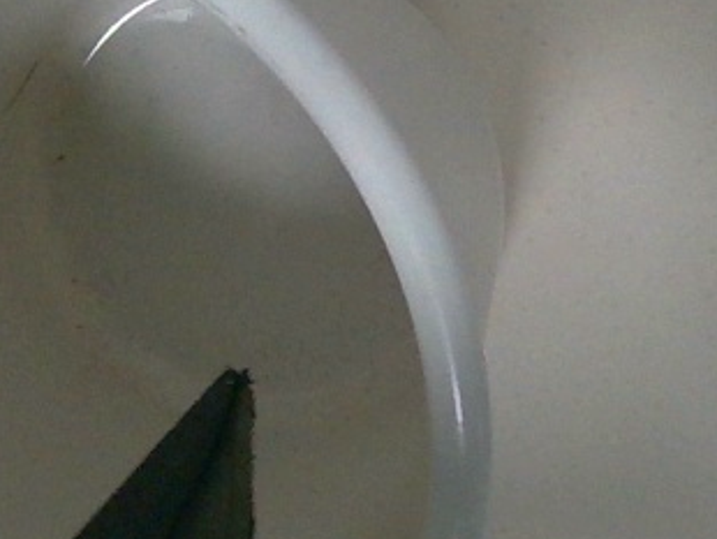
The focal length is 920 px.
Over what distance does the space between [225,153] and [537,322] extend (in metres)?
0.062

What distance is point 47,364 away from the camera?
164 millimetres

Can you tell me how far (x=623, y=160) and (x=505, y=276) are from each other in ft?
0.092

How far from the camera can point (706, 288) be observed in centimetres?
15.4

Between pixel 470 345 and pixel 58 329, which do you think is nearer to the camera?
pixel 470 345

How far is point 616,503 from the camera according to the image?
167 millimetres

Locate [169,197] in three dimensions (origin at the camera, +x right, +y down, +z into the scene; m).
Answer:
(-0.034, -0.013, 0.166)

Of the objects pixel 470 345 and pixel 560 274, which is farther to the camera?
pixel 560 274

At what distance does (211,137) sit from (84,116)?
0.078 feet

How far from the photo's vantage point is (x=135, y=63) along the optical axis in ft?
0.526

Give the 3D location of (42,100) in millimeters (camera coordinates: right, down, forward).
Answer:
(-56, -30, 163)

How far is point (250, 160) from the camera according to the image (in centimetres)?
16.1

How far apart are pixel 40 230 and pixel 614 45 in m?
0.107

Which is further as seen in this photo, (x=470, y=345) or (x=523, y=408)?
(x=523, y=408)

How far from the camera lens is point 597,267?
156 millimetres

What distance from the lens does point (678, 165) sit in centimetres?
14.9

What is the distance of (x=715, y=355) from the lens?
0.157m

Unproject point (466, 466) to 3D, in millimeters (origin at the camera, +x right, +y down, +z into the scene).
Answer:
(9, 17, 82)

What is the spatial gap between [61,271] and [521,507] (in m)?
0.094

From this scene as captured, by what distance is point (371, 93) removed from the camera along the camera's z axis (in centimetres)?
7.3

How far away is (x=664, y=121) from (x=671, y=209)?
0.015 metres
